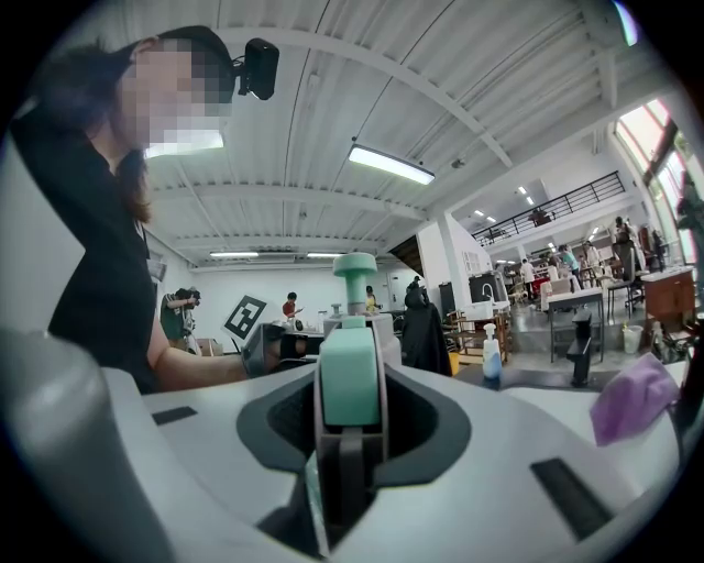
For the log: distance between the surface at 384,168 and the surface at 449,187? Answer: About 1.58m.
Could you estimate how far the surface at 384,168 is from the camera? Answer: That's 1.69m.
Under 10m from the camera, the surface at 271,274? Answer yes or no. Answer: yes
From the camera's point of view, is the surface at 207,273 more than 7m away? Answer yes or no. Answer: no
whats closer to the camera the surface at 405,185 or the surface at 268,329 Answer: The surface at 268,329 is closer.
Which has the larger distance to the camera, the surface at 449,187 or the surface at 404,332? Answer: the surface at 449,187
